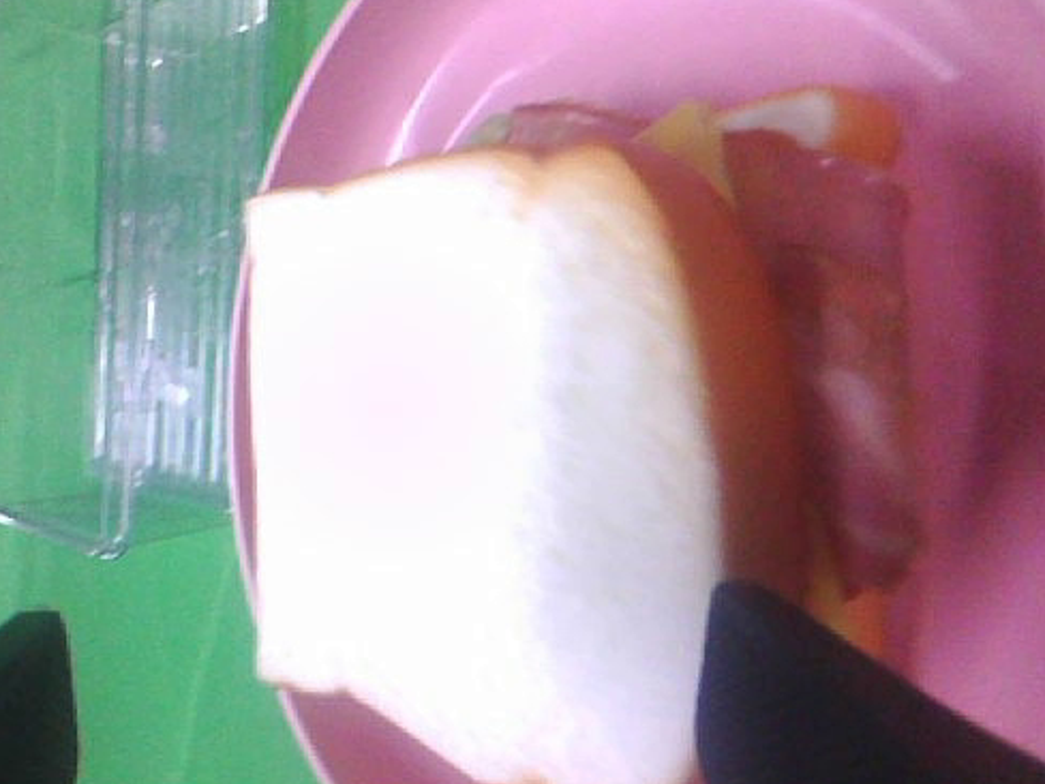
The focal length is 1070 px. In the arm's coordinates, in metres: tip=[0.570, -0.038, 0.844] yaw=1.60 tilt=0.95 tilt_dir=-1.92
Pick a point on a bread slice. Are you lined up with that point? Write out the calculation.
Bread slice: pixel (523, 423)
Where the gripper would land if it went straight down: (611, 614)
Gap right in the image: about -0.017 m
Gap up in the image: about 0.026 m
Image right, in the arm's axes = (cos(yaw), sin(yaw)) = (cos(1.60), sin(1.60)) = (-0.029, 1.000)
Image up, in the arm's axes = (-sin(yaw), cos(yaw)) = (-1.000, -0.029)
Move = gap right * image right + gap up * image up = -0.017 * (-0.029, 1.000) + 0.026 * (-1.000, -0.029) = (-0.026, -0.018) m
Target = tip + move = (0.570, -0.038) + (-0.026, -0.018) = (0.544, -0.056) m
Length of the move = sqrt((-0.026)^2 + (-0.018)^2) = 0.032 m
Lined up (within 0.02 m)? 0.032 >= 0.02, so no
